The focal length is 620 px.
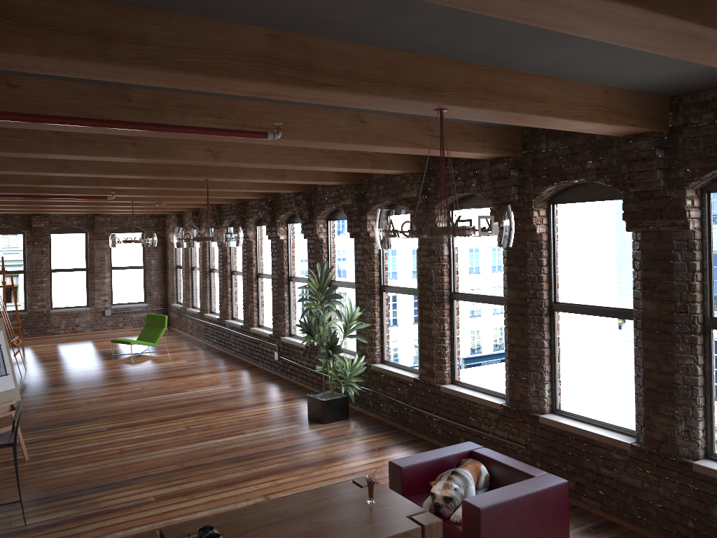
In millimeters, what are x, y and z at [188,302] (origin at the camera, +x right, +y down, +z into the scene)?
(-4378, 1590, 15927)

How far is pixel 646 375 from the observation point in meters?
4.86

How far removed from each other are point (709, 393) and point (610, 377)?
859mm

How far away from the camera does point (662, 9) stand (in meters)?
2.14

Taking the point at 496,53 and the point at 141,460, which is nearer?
the point at 496,53

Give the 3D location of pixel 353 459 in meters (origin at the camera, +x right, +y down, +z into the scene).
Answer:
(-0.05, 2.36, 6.70)

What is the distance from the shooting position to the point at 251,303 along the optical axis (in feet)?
39.9

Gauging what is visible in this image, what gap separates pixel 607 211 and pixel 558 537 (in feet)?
8.69

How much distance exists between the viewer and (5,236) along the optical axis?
51.5ft

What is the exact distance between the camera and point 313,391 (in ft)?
31.9

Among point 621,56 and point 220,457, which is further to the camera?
point 220,457

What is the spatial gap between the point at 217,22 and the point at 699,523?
4689 millimetres

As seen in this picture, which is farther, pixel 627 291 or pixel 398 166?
pixel 398 166

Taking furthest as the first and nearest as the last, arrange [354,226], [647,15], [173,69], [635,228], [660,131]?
[354,226], [635,228], [660,131], [173,69], [647,15]

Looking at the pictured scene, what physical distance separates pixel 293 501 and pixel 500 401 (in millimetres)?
2784

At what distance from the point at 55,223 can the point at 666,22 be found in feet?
54.2

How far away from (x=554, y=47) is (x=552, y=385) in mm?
3574

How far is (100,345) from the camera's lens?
14.6m

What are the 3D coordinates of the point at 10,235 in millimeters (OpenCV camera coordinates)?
(-8837, -134, 15735)

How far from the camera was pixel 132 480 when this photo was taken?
6208 millimetres

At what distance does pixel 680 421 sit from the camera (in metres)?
4.65

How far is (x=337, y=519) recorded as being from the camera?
4.04 m

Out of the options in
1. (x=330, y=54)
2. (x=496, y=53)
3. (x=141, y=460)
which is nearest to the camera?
(x=330, y=54)
